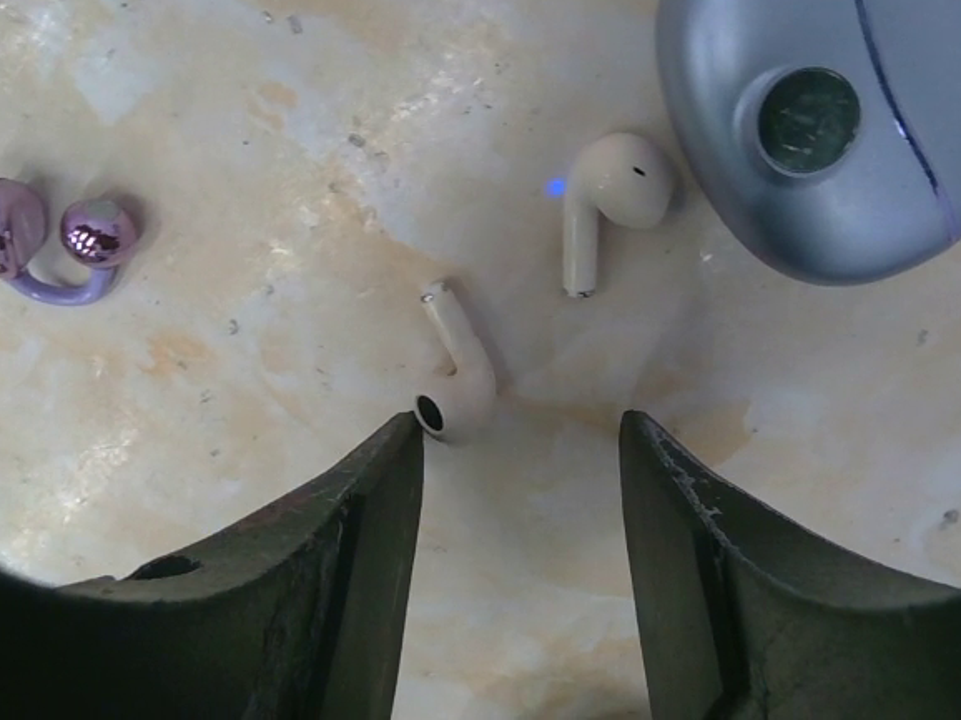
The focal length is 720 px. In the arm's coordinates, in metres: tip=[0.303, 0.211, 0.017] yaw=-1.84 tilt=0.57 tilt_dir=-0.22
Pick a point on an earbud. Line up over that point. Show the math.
Earbud: at (459, 360)
Where the gripper would land: (522, 419)
Error right in the picture ~ -0.013 m
Error up in the picture ~ 0.013 m
Picture right, in the arm's axes = (cos(yaw), sin(yaw)) = (cos(-1.84), sin(-1.84)) = (-0.266, -0.964)
Picture up, in the arm's axes = (-sin(yaw), cos(yaw)) = (0.964, -0.266)
Move = error right * picture right + error up * picture up = -0.013 * (-0.266, -0.964) + 0.013 * (0.964, -0.266) = (0.016, 0.009) m
New position = tip + move = (0.303, 0.211) + (0.016, 0.009) = (0.319, 0.220) m
Length of the move = sqrt(0.016**2 + 0.009**2) = 0.018 m
Lined up before the move (within 0.02 m)? 0.018 < 0.02, so yes
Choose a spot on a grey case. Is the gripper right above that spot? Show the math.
Grey case: at (833, 88)
Where the gripper would land: (522, 419)
Error right in the picture ~ 0.045 m
Error up in the picture ~ 0.066 m
Picture right, in the arm's axes = (cos(yaw), sin(yaw)) = (cos(-1.84), sin(-1.84)) = (-0.266, -0.964)
Picture up, in the arm's axes = (-sin(yaw), cos(yaw)) = (0.964, -0.266)
Move = error right * picture right + error up * picture up = 0.045 * (-0.266, -0.964) + 0.066 * (0.964, -0.266) = (0.052, -0.061) m
New position = tip + move = (0.303, 0.211) + (0.052, -0.061) = (0.355, 0.150) m
Length of the move = sqrt(0.052**2 + (-0.061)**2) = 0.080 m
Lined up (within 0.02 m)? 0.080 >= 0.02, so no
